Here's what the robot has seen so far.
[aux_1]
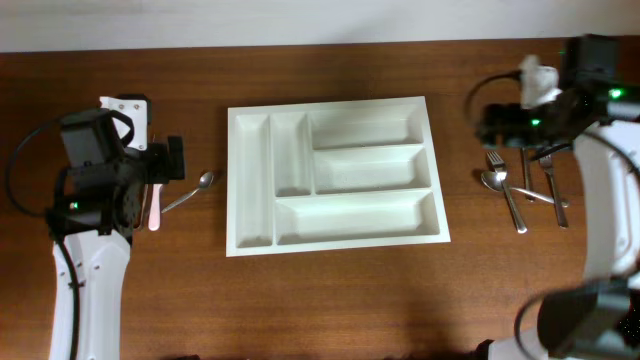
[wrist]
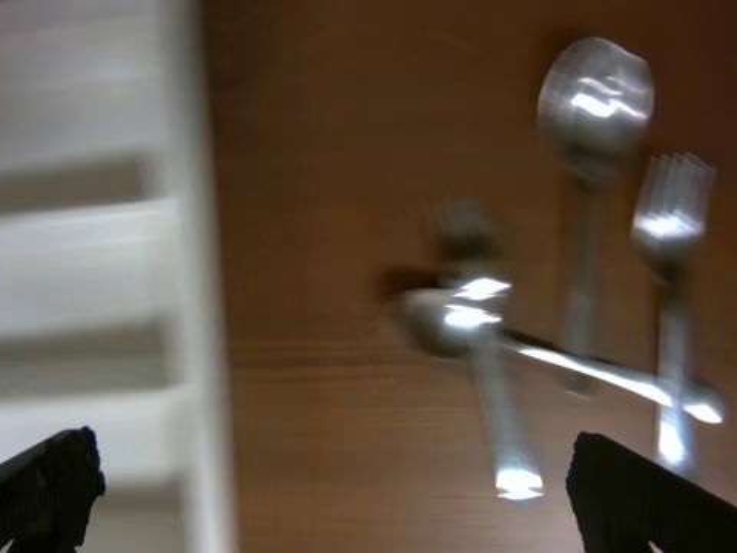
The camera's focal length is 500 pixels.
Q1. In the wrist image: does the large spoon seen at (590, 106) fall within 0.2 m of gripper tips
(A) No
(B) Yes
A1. (A)

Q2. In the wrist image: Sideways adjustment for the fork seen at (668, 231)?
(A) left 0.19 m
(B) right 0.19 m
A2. (B)

